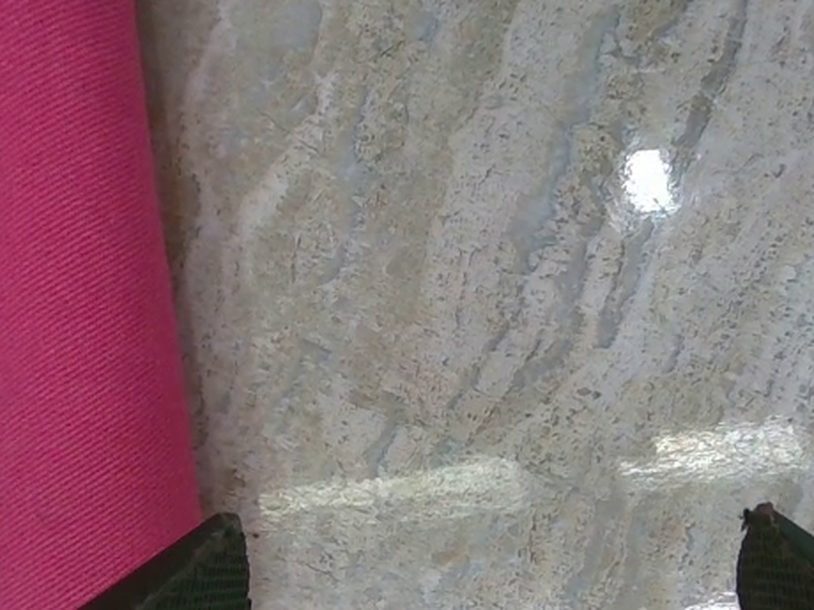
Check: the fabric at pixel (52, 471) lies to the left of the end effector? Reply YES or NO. YES.
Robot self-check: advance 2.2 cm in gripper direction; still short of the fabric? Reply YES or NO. YES.
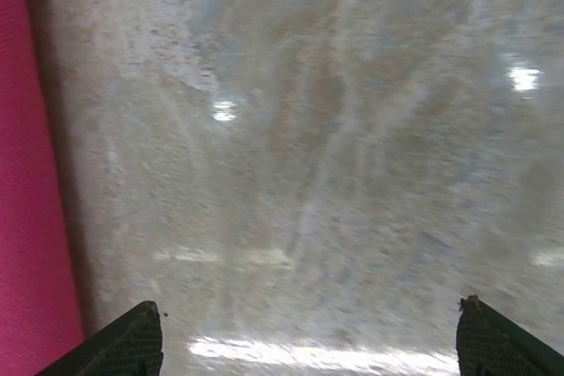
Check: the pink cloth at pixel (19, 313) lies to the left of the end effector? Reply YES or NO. YES.
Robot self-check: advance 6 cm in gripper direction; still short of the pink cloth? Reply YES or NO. NO.
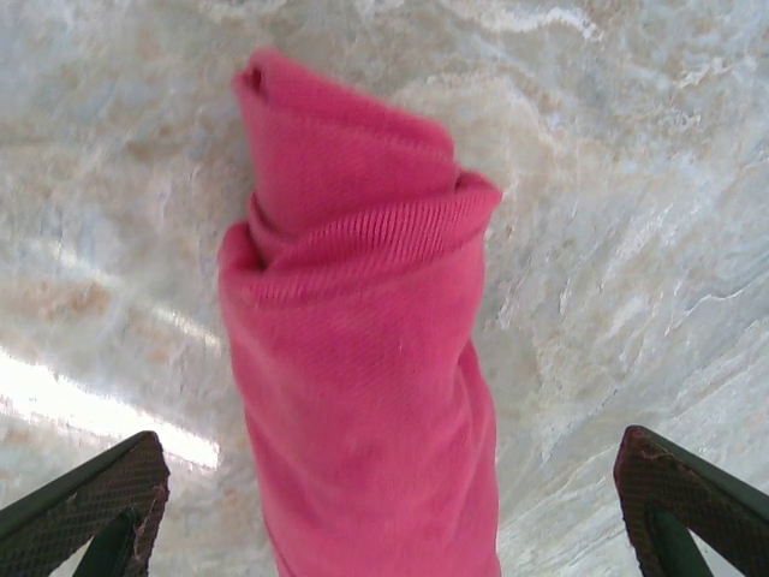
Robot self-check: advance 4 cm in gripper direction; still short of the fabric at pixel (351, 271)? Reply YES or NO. NO.
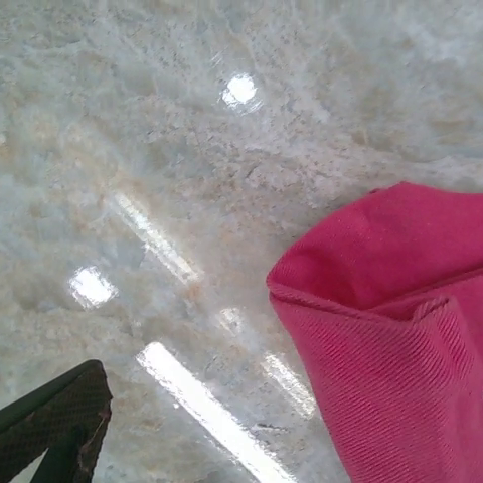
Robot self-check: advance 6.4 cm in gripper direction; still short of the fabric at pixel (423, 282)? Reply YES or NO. YES.
